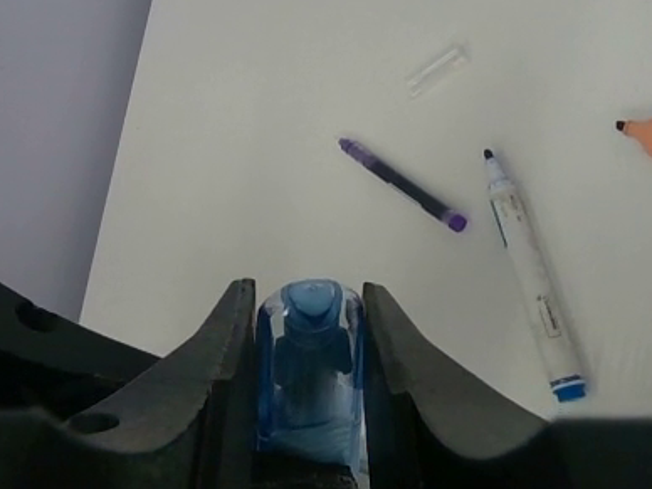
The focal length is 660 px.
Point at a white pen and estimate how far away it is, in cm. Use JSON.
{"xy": [557, 352], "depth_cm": 30.8}
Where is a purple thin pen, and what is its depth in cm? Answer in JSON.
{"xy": [352, 147], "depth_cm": 43.5}
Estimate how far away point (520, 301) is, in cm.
33.8
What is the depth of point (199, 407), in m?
0.081
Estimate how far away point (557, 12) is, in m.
0.360
